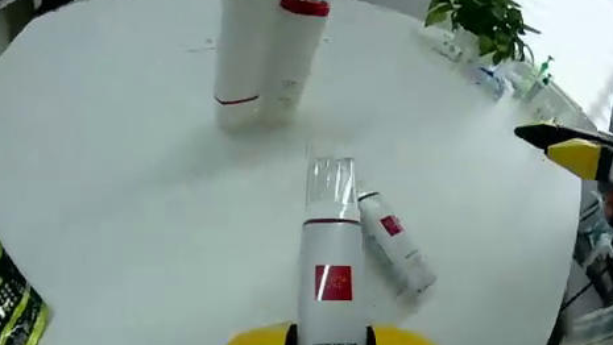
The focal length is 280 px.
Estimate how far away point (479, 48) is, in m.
0.701
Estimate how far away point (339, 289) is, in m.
0.106
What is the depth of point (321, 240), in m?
0.119
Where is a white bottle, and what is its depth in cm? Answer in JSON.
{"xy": [331, 312], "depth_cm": 10.0}
